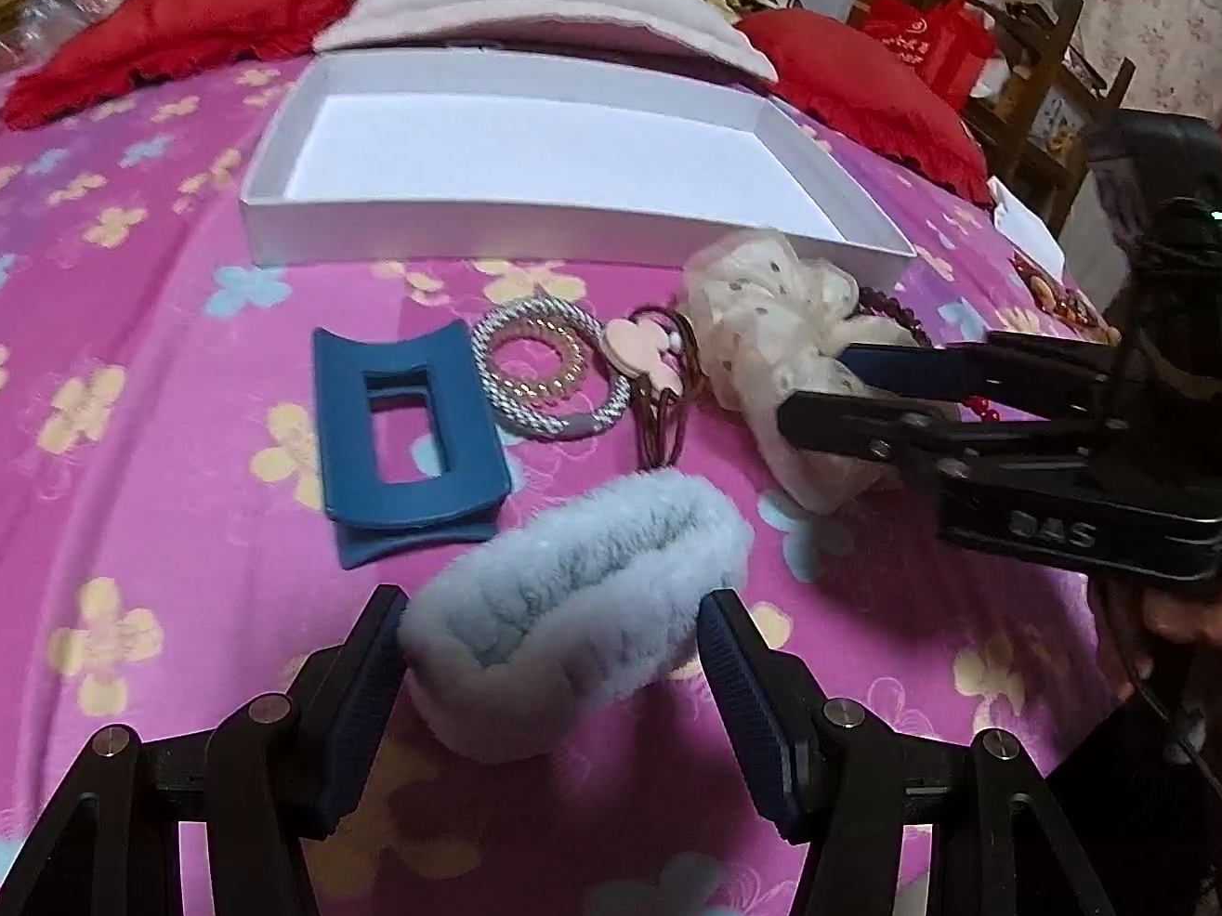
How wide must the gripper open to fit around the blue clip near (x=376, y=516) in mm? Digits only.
46

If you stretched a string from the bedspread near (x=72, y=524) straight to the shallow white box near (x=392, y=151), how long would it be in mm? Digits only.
245

